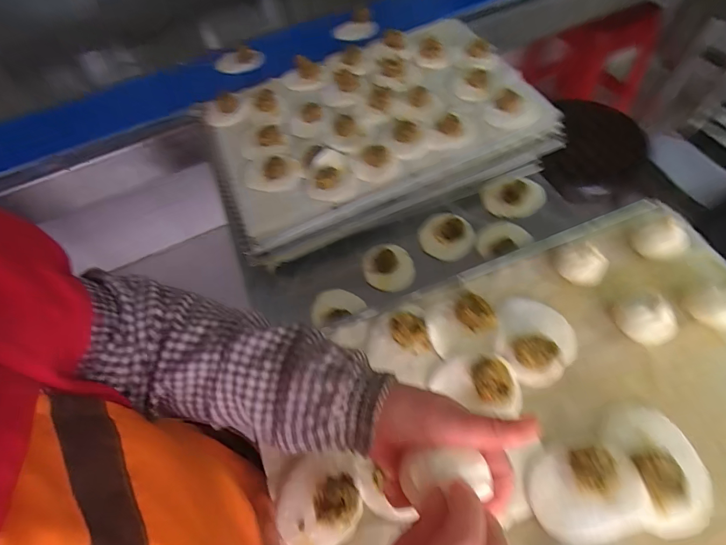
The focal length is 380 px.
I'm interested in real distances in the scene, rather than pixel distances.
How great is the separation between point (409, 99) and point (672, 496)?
0.696 m

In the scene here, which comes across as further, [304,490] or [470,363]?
[470,363]

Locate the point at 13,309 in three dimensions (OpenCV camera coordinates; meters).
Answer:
(-0.176, 0.019, 0.191)

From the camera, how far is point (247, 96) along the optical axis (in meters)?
0.790

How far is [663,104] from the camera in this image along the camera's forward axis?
57.49 inches

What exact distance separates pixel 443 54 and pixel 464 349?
0.667 metres

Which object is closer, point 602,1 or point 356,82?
point 356,82

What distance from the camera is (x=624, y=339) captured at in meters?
0.442

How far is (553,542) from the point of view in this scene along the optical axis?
0.349m

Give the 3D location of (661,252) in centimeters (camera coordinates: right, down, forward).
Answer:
(37.7, -2.6, 47.7)

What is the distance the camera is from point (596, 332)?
45.0cm

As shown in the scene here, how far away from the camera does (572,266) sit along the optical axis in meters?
0.463

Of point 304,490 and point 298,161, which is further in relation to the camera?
point 298,161

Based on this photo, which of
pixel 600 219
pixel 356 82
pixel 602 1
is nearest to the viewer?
pixel 600 219

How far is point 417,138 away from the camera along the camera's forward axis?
673 millimetres

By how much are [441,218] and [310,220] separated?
0.247m

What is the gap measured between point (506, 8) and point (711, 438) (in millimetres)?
1107

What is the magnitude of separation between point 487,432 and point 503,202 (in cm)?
57.6

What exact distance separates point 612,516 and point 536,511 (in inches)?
2.65

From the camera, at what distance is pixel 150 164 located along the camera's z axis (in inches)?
35.53

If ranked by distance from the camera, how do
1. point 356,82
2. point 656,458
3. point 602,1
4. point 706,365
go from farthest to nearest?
point 602,1
point 356,82
point 706,365
point 656,458

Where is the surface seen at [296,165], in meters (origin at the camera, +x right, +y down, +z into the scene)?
(-0.116, -0.189, 0.663)

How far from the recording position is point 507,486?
9.48 inches
